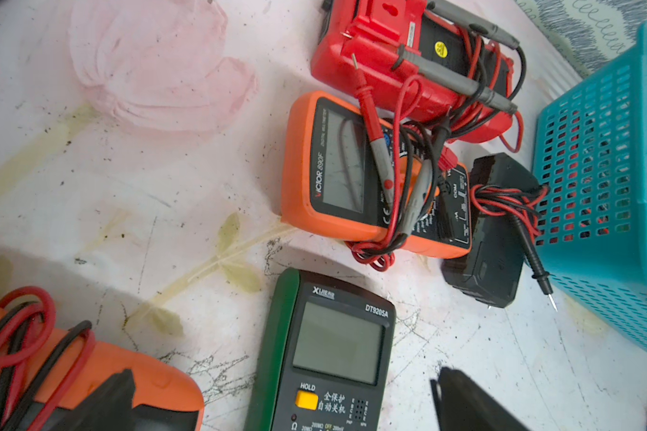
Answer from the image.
**Question:** Would the black probe at pixel (541, 275) have to move rightward in the image to sit directly above or below the orange multimeter at pixel (332, 202)?
**Answer:** no

**Question:** Would a hand coming straight in from the left edge of the frame pass the green meter at pixel (329, 331)'s horizontal position before reaching the black probe at pixel (541, 275)'s?
**Answer:** yes

**Question:** Does the right side of the frame lie nearer to the basket at pixel (636, 153) than the left side does?
**Answer:** yes

